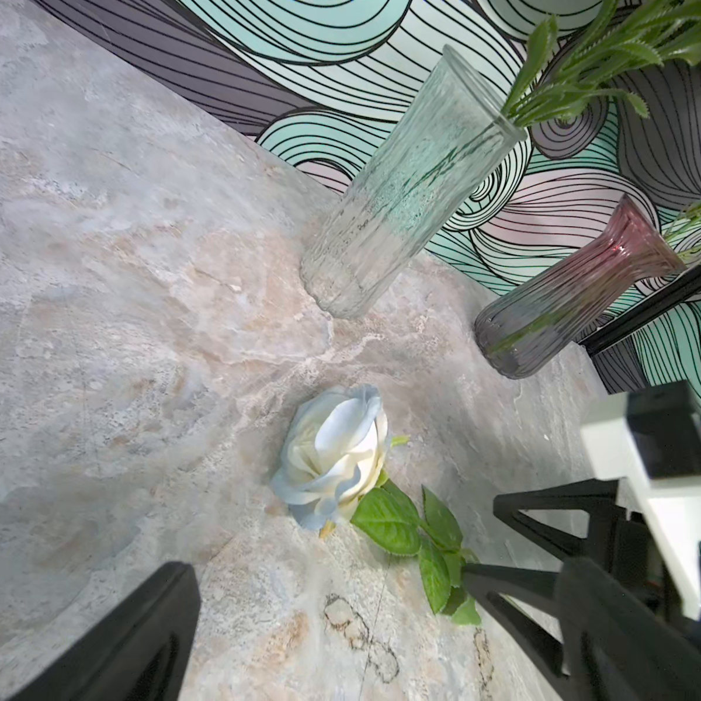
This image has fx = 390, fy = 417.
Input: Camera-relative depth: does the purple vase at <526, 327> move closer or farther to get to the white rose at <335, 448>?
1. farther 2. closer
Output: 2
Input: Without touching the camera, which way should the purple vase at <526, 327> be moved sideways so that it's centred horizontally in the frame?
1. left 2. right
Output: 1
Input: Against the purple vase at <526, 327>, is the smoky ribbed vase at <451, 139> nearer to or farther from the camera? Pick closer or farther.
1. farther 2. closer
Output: 2
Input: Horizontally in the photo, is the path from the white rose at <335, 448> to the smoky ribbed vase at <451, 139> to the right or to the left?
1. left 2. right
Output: 2
